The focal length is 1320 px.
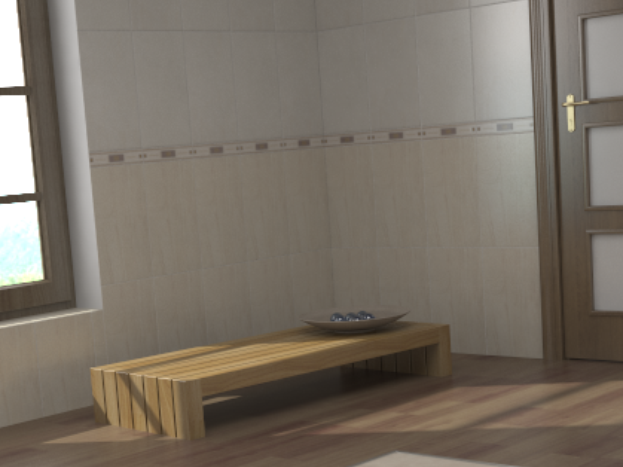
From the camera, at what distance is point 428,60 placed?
6.23 meters

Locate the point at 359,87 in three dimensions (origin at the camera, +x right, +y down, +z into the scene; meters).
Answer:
(0.22, -0.70, 6.52)

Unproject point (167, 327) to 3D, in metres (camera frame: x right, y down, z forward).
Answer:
(-0.65, 0.42, 5.89)

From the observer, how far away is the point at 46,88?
5.61 metres

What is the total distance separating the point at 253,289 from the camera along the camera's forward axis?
248 inches

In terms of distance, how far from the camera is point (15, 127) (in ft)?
18.1

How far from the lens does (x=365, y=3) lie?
6448 mm

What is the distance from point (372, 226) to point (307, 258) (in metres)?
0.36

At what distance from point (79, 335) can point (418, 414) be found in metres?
1.51

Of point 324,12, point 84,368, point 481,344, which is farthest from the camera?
point 324,12

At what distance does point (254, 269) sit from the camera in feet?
20.7

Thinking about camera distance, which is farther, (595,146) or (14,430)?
(595,146)

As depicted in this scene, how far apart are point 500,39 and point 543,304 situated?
1178 mm

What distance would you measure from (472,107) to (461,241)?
0.61 metres

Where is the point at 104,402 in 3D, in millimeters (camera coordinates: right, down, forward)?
(-816, 665, 5135)

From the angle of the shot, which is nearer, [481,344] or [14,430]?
[14,430]

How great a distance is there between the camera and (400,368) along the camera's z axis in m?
5.86

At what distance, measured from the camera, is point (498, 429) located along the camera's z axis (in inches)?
182

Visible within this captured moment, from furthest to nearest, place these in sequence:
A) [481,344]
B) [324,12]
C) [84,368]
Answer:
[324,12], [481,344], [84,368]

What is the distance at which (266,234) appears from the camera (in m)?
6.38

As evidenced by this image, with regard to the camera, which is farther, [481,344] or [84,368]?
[481,344]

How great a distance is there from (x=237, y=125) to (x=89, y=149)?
90 centimetres

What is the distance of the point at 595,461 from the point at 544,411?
782 millimetres
